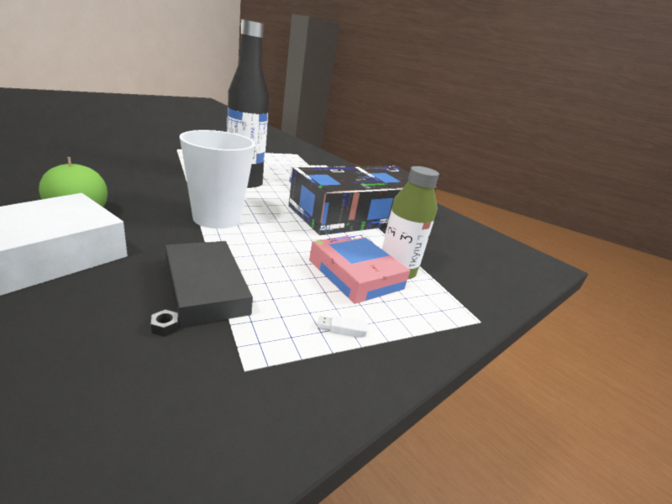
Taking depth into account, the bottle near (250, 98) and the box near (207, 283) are 32 cm apart.
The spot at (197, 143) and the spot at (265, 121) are 14 cm apart.
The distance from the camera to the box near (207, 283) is 34 cm.
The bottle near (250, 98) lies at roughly 54 cm from the camera.
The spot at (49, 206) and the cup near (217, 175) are 16 cm apart.
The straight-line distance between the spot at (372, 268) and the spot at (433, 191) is 10 cm.
